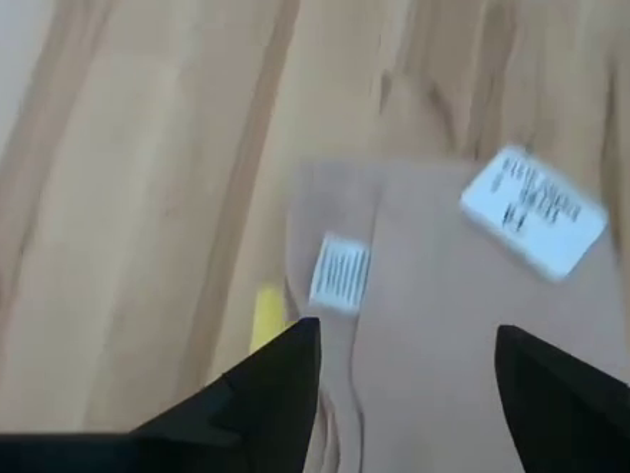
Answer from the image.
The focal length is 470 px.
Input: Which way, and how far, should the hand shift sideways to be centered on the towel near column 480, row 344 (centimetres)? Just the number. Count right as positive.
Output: 3.0
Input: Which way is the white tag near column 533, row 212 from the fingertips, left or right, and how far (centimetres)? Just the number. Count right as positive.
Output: 5.4
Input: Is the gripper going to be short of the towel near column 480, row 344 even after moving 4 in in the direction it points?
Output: No.
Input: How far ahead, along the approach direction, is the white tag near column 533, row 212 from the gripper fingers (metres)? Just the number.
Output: 0.079
